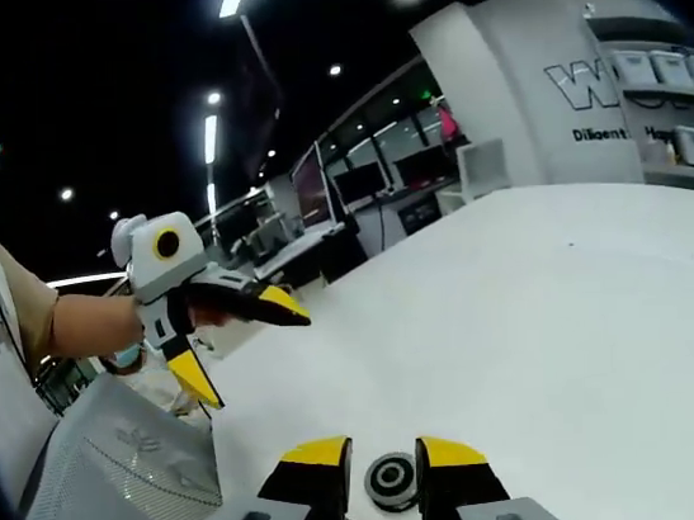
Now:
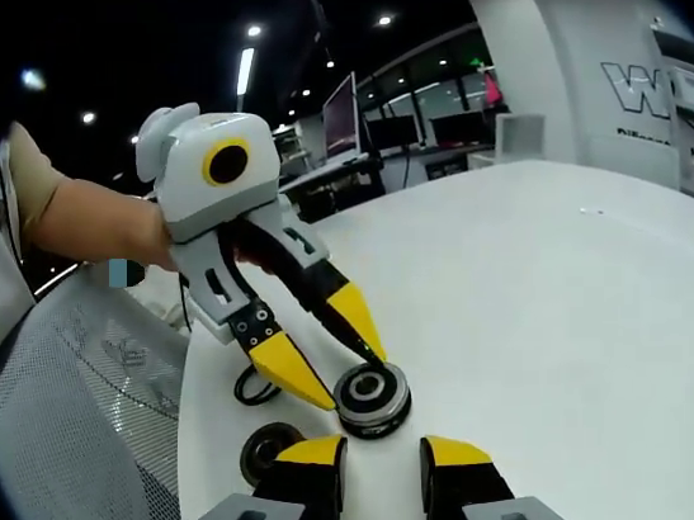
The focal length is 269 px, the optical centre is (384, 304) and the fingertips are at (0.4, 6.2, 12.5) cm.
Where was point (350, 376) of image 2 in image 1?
[376, 466]
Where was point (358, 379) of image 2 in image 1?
[383, 470]
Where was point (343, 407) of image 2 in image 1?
[372, 491]
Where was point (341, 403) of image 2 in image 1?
[371, 488]
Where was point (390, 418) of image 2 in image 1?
[411, 497]
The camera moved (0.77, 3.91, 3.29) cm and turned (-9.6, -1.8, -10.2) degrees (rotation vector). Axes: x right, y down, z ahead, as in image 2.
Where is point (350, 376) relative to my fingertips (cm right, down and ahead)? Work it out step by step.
In image 1: (376, 466)
Lens distortion: too large to triangulate
Depth by eye ≈ 14.7 cm
Right of the camera = (x - centre x) · depth / focal length = (350 - 384) · 14.7 / 269 = -1.9 cm
Down from the camera = (y - centre y) · depth / focal length = (376 - 304) · 14.7 / 269 = 3.9 cm
From the fingertips = (right, down, depth) - fingertips = (-1.9, 3.9, 14.7) - (0.4, 6.2, 12.5) = (-2.3, -2.3, 2.2) cm
Between the fingers? no
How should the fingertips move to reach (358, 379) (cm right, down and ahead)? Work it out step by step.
In image 1: (383, 470)
Lens distortion: too large to triangulate
Depth by eye ≈ 14.3 cm
Right of the camera = (x - centre x) · depth / focal length = (358 - 384) · 14.3 / 269 = -1.4 cm
Down from the camera = (y - centre y) · depth / focal length = (379 - 304) · 14.3 / 269 = 4.0 cm
From the fingertips = (right, down, depth) - fingertips = (-1.4, 4.0, 14.3) - (0.4, 6.2, 12.5) = (-1.8, -2.2, 1.8) cm
Between the fingers? no
